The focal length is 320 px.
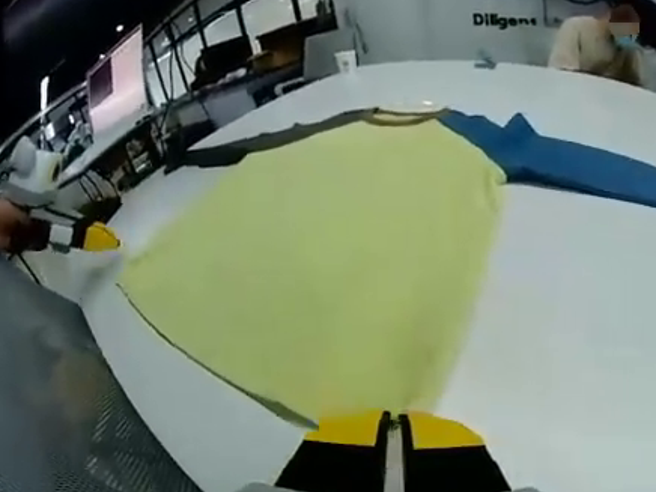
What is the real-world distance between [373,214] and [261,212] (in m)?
0.10

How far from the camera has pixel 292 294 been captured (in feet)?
0.62

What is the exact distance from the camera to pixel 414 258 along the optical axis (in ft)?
0.60

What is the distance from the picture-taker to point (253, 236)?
0.25 metres

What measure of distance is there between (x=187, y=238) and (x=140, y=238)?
0.313ft

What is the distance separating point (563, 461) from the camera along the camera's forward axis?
0.08m

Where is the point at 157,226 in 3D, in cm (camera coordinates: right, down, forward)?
(-19.9, -2.5, 33.1)

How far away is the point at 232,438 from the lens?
0.13 m

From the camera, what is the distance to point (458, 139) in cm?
27.9

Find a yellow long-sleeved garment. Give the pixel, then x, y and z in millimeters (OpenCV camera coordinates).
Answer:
(322, 252), at (-3, 4, 210)

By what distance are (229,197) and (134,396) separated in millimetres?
209

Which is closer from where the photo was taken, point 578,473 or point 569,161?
point 578,473

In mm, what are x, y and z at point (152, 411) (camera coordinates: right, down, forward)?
(-113, 97, 155)

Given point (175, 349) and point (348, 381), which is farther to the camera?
point (175, 349)

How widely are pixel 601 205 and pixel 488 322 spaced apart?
0.474ft

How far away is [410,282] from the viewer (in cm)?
17.2

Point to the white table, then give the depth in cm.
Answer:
(638,327), 10.2 cm

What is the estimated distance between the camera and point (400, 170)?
0.26m

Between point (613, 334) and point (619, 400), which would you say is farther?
point (613, 334)
